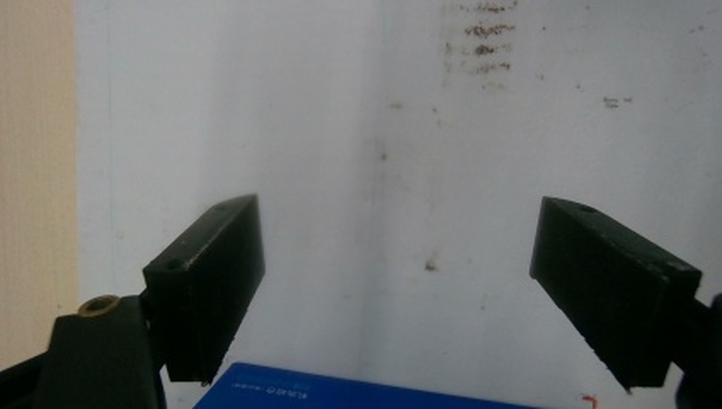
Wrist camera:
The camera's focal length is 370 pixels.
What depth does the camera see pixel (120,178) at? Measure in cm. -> 25.1 centimetres
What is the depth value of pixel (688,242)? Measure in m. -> 0.220 metres
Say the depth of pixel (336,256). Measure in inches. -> 9.5 inches
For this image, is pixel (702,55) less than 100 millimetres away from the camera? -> no
